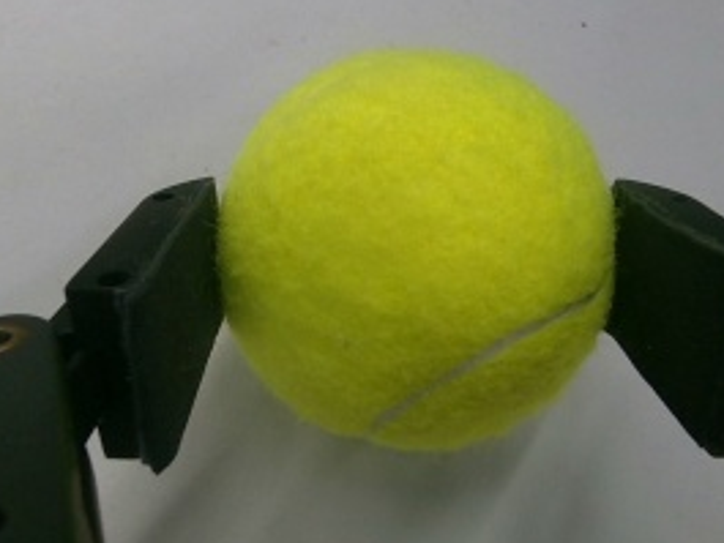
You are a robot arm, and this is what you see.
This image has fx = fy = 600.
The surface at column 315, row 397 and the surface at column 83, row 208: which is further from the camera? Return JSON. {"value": "surface at column 83, row 208"}
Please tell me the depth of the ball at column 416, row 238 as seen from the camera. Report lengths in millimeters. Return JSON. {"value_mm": 80}
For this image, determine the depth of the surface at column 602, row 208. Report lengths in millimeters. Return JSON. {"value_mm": 94}
